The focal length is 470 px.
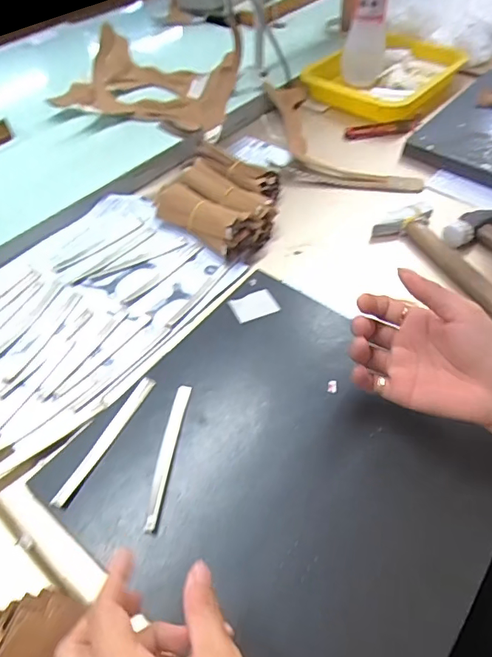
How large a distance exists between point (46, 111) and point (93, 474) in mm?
541

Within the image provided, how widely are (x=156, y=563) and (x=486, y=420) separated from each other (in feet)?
0.837

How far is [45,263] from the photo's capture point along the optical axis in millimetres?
537

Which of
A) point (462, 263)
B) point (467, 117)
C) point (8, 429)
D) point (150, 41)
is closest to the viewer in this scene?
point (8, 429)

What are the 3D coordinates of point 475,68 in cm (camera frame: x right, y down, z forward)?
(40.3, -45.6, 81.9)

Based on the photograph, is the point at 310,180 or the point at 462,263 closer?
the point at 462,263

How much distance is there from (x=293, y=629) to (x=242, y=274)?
347mm

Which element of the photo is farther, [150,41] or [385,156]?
[150,41]

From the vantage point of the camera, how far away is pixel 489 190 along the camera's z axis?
609 mm

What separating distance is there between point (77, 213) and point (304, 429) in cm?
39.4

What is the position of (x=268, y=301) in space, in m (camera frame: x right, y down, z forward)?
(0.022, -0.027, 0.472)

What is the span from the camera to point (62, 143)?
681mm

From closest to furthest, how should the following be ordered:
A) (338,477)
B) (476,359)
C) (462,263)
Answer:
(476,359) → (338,477) → (462,263)

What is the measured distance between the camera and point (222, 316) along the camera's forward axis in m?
0.465

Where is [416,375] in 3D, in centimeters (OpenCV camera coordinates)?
(13.1, 3.6, 35.8)

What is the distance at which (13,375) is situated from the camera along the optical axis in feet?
1.471

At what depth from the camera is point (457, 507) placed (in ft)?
1.145

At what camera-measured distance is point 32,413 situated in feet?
1.389

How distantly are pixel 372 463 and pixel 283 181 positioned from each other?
403mm

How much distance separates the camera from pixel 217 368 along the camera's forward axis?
426mm

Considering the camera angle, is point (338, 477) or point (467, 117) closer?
point (338, 477)

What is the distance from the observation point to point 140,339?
47.5cm

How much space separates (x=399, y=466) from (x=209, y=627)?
0.658 feet
